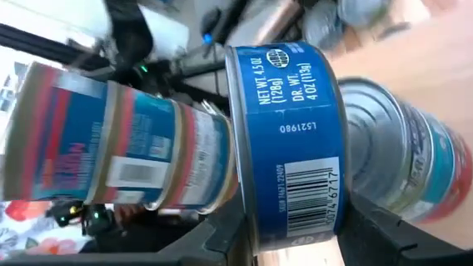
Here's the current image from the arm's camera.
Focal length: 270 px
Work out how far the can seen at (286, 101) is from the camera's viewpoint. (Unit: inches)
3.1 inches
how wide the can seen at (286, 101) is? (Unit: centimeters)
3.2 centimeters
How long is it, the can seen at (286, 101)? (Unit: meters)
0.067 meters
